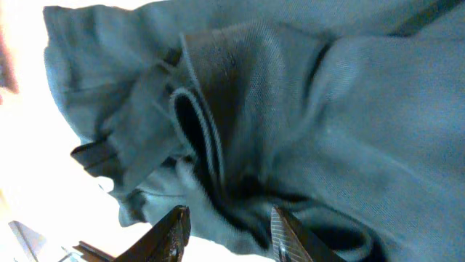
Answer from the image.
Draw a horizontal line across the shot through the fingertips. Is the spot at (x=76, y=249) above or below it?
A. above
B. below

B

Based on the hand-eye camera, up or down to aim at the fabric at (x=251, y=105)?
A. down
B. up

B

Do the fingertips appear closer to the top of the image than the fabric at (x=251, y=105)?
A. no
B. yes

A

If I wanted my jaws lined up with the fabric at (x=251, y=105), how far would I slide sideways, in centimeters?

right: 1.2 centimetres

